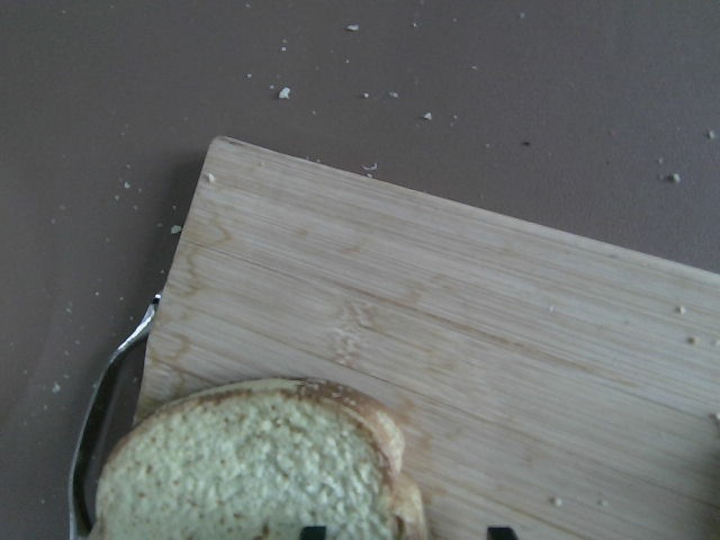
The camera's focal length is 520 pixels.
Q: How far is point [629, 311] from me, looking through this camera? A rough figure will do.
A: 16 cm.
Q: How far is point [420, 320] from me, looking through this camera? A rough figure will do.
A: 17 cm.
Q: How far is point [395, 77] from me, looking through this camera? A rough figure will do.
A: 20 cm.
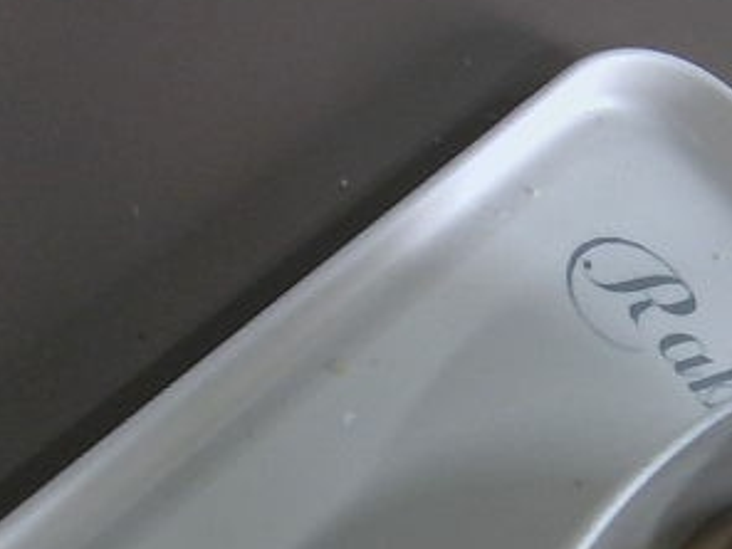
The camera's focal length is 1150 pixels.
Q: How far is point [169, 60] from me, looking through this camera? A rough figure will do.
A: 22 cm.
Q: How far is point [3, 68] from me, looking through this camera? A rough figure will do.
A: 20 cm.
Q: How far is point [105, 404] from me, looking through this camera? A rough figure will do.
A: 19 cm.
